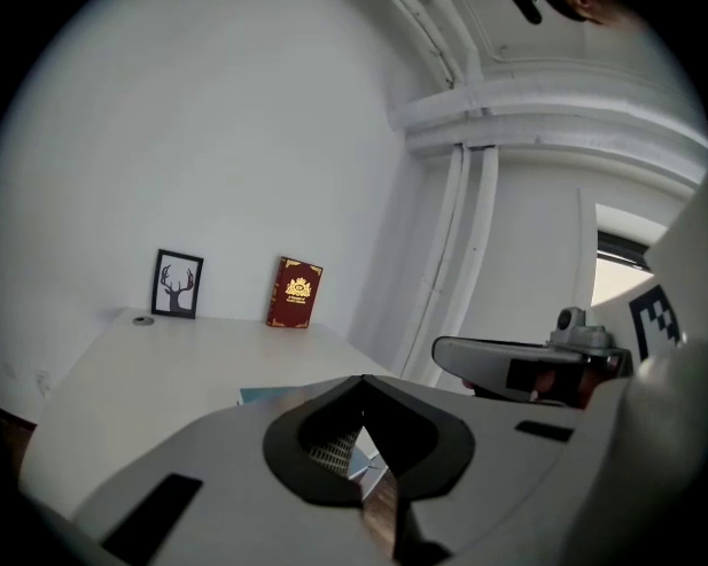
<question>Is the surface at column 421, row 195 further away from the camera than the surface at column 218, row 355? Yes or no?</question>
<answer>yes</answer>
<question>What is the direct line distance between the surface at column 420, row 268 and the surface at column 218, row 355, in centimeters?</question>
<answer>109.9</answer>
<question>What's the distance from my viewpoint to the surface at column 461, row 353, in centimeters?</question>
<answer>10.4</answer>
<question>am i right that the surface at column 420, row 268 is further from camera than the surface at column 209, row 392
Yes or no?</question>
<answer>yes</answer>
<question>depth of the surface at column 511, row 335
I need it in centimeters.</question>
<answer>64.8</answer>
